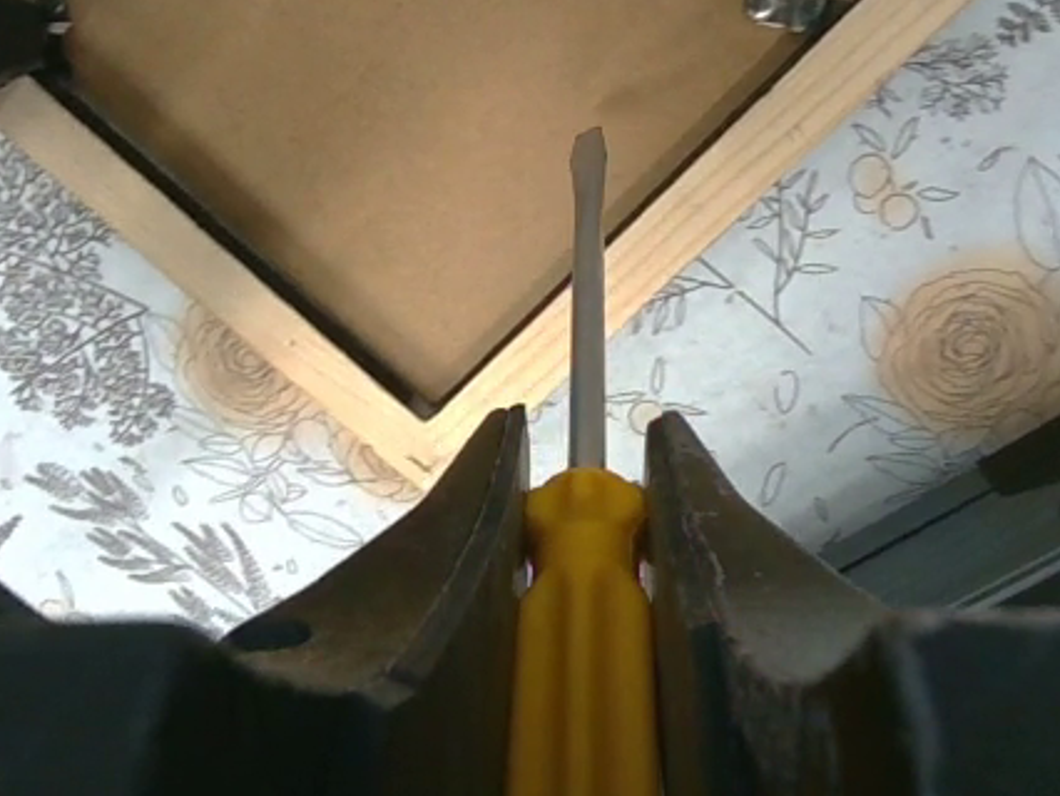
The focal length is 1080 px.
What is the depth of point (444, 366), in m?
0.25
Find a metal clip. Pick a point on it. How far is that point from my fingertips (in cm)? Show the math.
Where the fingertips would meet: at (586, 433), depth: about 14.9 cm
Metal clip: at (792, 6), depth: about 21.4 cm
Forward = object depth - fingertip depth = 21.4 - 14.9 = 6.5 cm
Right of the fingertips: about 4.1 cm
Down from the fingertips: about -7.7 cm
Distance = sqrt(forward^2 + right^2 + down^2) = sqrt(6.5^2 + 4.1^2 + (-7.7)^2) = 10.9 cm
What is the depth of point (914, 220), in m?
0.24
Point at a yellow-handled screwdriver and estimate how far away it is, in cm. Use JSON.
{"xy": [585, 685], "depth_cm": 10.1}
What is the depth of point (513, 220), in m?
0.24
